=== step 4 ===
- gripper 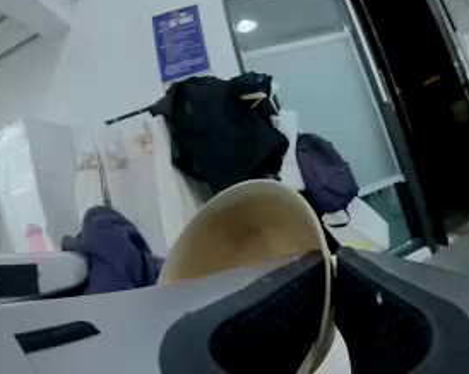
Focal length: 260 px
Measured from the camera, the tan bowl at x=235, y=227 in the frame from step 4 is 0.5 feet away.
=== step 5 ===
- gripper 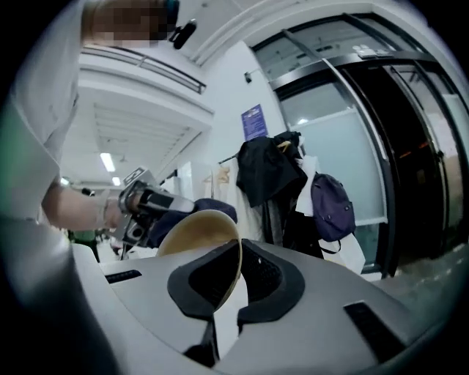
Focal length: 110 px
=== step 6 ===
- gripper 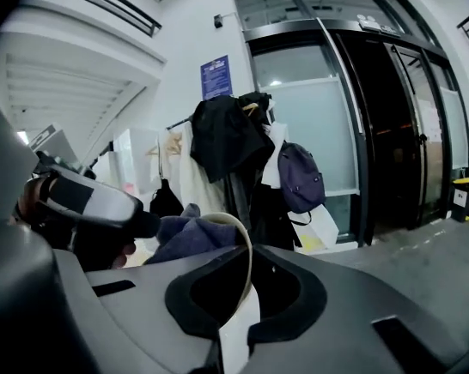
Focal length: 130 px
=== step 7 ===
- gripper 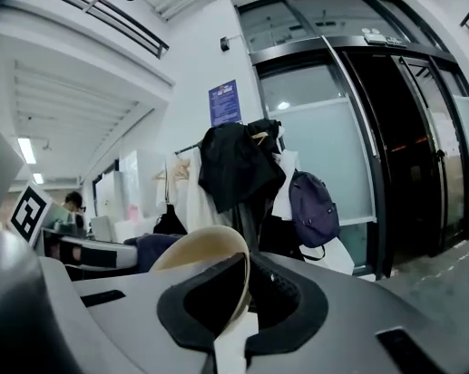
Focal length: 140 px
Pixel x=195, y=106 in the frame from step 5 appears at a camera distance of 4.8 feet.
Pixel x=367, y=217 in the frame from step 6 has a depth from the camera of 3.1 feet.
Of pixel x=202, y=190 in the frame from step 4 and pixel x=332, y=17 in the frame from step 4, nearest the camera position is pixel x=202, y=190 in the frame from step 4.
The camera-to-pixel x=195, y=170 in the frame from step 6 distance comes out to 2.6 feet.
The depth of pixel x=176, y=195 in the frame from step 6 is 3.9 feet.
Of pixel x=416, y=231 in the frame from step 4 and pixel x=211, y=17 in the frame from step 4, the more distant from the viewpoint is pixel x=416, y=231 in the frame from step 4.
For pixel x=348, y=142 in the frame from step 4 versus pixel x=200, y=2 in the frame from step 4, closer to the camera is pixel x=200, y=2 in the frame from step 4.
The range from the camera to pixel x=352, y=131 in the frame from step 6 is 3.0 feet.
